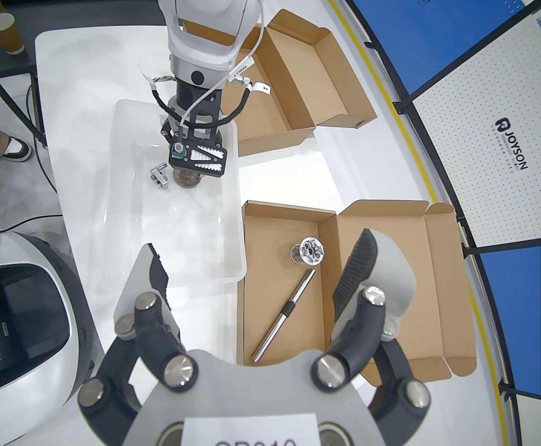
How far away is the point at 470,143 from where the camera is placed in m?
1.458

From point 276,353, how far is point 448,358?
344mm

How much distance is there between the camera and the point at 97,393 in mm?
60

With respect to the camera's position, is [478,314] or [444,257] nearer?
[444,257]

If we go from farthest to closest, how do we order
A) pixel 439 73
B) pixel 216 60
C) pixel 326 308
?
1. pixel 439 73
2. pixel 326 308
3. pixel 216 60

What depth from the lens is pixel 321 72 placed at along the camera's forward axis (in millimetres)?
594

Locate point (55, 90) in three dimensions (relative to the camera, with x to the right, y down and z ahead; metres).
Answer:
(-0.398, -0.256, 0.354)

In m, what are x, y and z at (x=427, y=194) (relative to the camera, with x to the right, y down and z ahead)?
(1.440, -0.242, 1.684)

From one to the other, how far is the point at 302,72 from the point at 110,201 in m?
0.573

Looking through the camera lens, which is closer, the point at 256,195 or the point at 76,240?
the point at 76,240

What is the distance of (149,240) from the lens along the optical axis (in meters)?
0.365

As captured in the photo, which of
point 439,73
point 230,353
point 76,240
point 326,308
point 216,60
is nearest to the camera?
point 216,60

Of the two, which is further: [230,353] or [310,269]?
[310,269]

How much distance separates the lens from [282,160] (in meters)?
0.510

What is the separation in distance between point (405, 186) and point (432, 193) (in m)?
0.367

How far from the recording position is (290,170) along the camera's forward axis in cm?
51.1

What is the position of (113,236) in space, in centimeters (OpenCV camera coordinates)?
(-25.5, 2.5, 34.4)

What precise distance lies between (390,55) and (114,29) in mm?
2267

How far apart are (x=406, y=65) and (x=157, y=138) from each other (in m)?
2.278

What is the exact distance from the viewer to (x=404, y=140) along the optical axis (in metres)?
1.732

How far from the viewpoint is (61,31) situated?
1.267ft

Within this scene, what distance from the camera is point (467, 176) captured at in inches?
60.89

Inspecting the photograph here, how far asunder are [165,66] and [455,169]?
2194 mm
